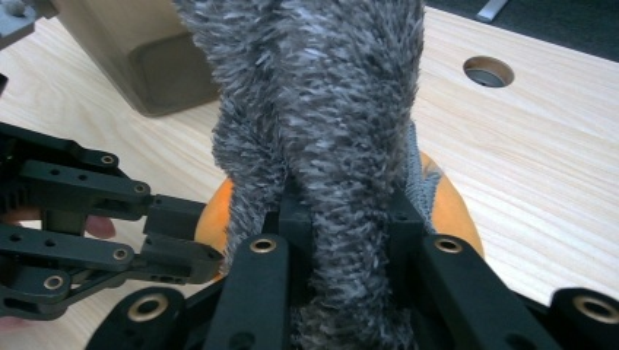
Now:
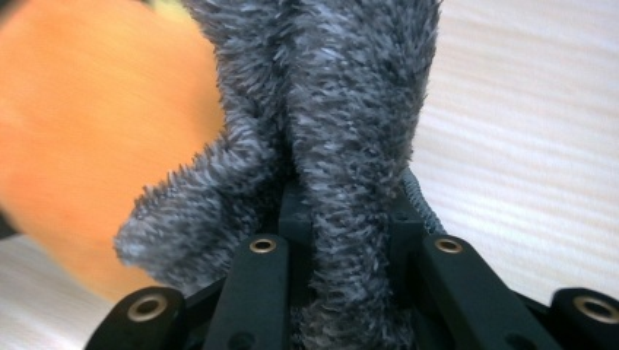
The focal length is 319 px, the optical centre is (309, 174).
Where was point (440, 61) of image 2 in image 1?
[543, 164]
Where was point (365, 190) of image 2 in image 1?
moved
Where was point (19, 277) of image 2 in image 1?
hidden
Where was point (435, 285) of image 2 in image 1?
on the gripper
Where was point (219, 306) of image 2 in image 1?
on the gripper
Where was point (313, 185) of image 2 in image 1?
moved
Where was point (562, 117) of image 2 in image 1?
out of view
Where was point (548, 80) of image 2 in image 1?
out of view
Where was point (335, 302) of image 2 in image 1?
moved
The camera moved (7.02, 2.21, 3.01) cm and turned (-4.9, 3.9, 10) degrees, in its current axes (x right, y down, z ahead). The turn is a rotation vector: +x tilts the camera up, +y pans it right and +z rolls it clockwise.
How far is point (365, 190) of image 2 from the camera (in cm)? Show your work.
Match in image 1: it moved, so can't triangulate
Depth ≈ 7.7 cm
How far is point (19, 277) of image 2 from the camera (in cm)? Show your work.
Match in image 1: hidden, so can't triangulate
Depth ≈ 17.5 cm
